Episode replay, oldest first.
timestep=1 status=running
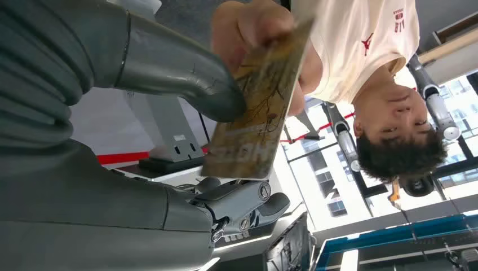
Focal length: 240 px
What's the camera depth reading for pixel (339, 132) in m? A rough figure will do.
Maybe 1.9 meters.
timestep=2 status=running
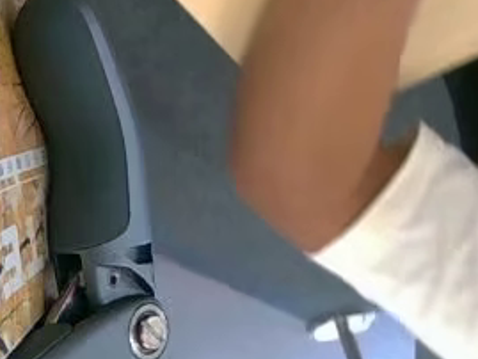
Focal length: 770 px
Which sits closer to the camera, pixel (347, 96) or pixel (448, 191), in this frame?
Pixel (347, 96), it seems.
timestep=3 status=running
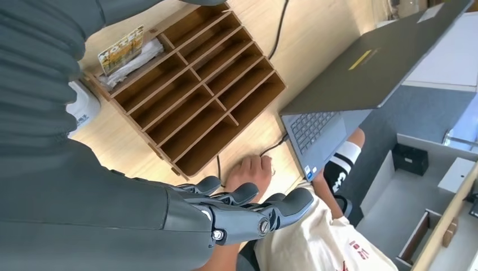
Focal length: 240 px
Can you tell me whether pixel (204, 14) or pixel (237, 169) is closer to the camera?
Pixel (204, 14), it seems.
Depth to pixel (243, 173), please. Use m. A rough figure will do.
The depth is 0.5 meters.
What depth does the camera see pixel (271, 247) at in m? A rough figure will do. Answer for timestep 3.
0.8 meters, roughly.
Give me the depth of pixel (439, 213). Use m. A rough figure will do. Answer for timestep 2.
0.6 meters or so.
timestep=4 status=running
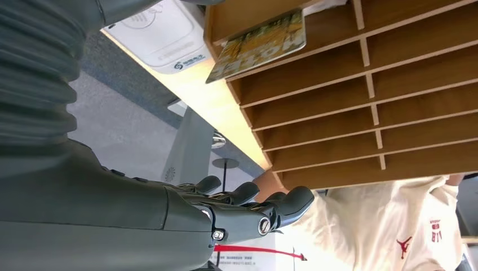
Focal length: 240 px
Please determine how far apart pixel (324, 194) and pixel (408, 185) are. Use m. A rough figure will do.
Estimated: 0.2 meters.
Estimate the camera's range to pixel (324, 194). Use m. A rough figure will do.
Roughly 0.7 meters.
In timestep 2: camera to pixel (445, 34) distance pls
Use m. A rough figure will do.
Pixel (445, 34) sits about 0.6 meters away.
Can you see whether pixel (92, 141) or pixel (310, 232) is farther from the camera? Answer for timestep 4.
Pixel (92, 141) is more distant.
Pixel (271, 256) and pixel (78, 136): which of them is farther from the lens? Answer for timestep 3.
That would be pixel (271, 256).
